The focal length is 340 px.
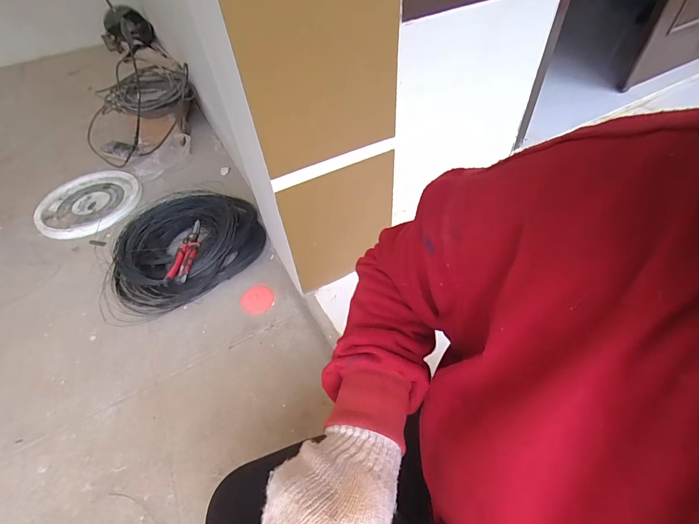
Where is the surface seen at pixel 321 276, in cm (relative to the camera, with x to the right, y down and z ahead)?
(-6.3, 3.2, 75.1)

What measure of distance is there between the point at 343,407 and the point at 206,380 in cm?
52.1

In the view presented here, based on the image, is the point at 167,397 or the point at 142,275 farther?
the point at 142,275

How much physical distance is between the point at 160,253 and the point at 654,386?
0.93 m

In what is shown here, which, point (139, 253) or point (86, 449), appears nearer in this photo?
point (86, 449)

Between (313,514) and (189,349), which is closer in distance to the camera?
(313,514)

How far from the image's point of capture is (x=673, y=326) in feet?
0.46

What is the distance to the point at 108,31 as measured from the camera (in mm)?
1744

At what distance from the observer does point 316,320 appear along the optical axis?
0.75 metres

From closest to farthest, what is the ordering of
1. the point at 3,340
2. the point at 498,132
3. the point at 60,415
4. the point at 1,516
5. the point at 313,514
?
1. the point at 313,514
2. the point at 1,516
3. the point at 60,415
4. the point at 3,340
5. the point at 498,132

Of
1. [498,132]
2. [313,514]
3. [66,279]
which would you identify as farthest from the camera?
[498,132]

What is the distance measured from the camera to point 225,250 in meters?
0.82

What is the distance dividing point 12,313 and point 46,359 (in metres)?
0.20

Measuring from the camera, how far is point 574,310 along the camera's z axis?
167 mm

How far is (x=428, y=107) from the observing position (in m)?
1.47

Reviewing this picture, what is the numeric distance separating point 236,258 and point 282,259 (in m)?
0.14

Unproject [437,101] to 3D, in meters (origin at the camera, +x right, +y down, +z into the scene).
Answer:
(0.366, -0.670, 1.427)

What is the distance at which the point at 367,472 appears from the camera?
241 millimetres

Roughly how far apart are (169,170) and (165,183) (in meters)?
0.07

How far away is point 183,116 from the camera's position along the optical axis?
1.20 metres

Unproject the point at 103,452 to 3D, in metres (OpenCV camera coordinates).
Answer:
(-0.446, 0.345, 0.616)

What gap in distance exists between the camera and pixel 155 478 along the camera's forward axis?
23.04 inches

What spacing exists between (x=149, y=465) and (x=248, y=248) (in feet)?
1.71
